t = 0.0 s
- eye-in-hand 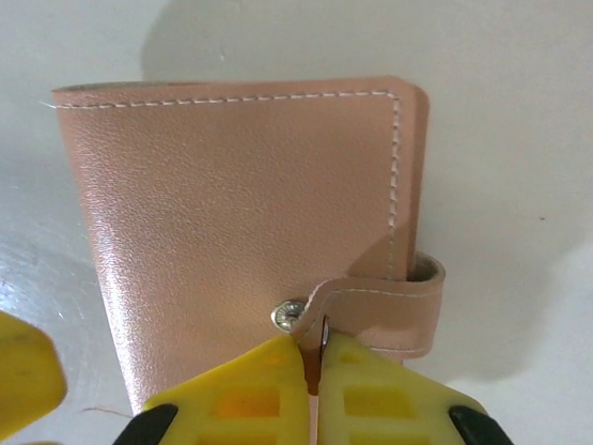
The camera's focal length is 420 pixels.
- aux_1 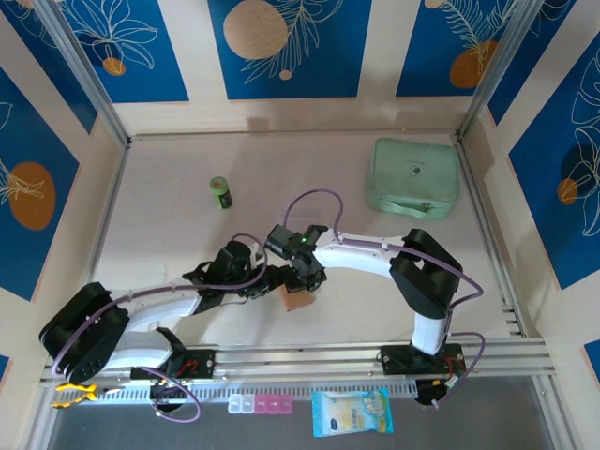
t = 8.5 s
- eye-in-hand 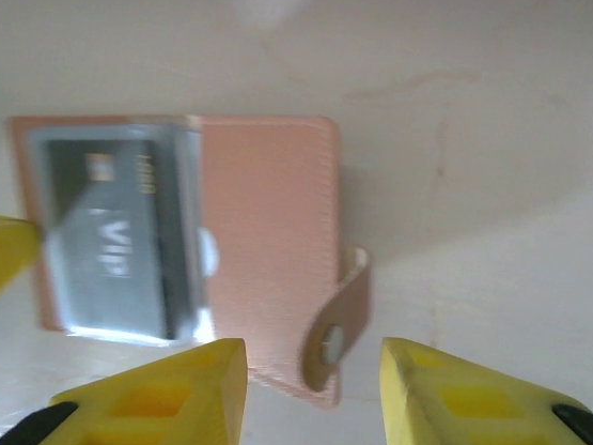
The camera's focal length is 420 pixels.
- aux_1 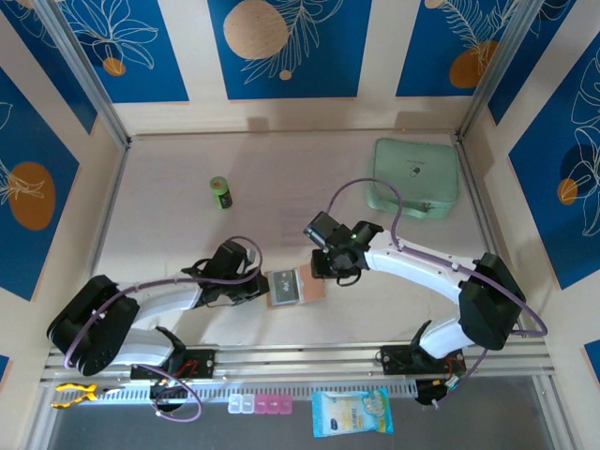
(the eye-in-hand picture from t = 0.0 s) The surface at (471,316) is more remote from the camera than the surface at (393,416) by 0.04 metres.
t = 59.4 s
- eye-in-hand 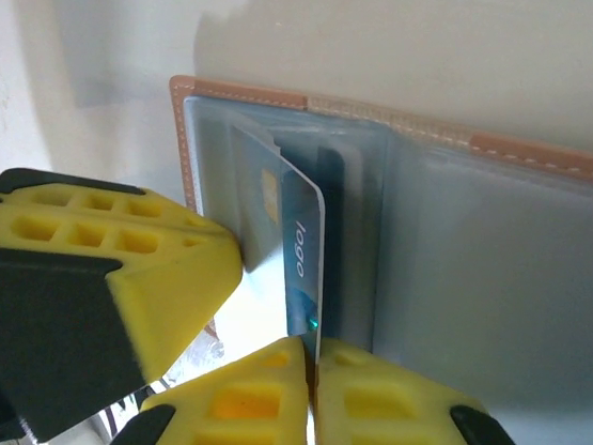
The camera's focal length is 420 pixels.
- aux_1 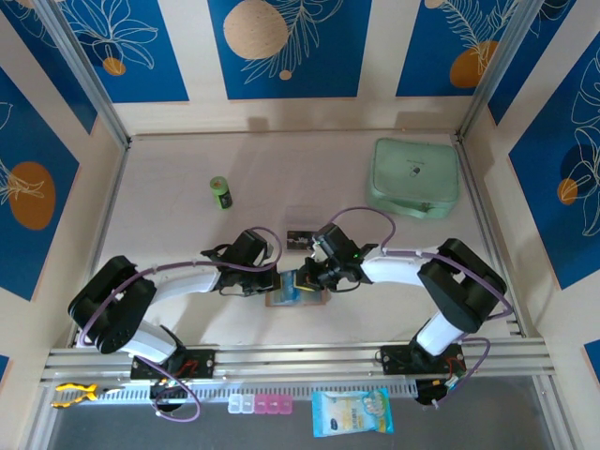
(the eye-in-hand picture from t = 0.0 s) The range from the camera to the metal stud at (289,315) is 0.09 metres.
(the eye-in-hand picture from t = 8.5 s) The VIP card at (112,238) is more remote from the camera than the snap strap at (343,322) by 0.03 metres.
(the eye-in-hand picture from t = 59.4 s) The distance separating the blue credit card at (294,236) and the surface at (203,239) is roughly 0.04 metres.
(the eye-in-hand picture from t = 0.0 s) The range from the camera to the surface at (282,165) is 0.08 metres.
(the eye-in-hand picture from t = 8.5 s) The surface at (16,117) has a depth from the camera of 0.19 metres.
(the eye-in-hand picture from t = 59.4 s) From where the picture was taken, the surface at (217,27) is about 0.12 metres away.
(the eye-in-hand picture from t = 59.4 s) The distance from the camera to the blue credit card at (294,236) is 0.09 metres.
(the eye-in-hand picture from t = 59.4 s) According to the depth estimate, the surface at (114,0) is 0.16 metres from the camera.
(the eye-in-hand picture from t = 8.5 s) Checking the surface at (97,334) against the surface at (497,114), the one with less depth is the surface at (497,114).
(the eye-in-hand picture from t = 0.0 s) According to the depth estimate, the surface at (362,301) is 0.09 metres from the camera.
